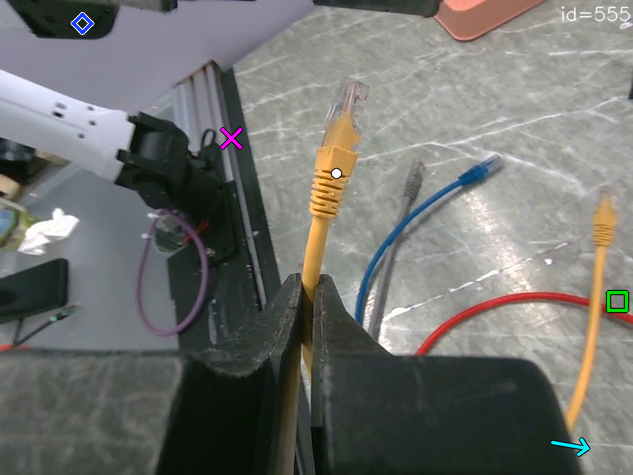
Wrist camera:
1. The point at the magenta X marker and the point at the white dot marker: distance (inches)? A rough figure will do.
20 inches.
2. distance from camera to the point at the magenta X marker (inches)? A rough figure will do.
23 inches.
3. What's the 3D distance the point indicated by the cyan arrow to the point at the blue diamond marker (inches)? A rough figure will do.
18 inches.
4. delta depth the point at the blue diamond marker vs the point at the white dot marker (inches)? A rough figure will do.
5 inches.
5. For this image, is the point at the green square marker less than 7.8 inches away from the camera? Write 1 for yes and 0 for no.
0
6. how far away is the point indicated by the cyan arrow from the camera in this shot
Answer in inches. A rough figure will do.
11 inches.
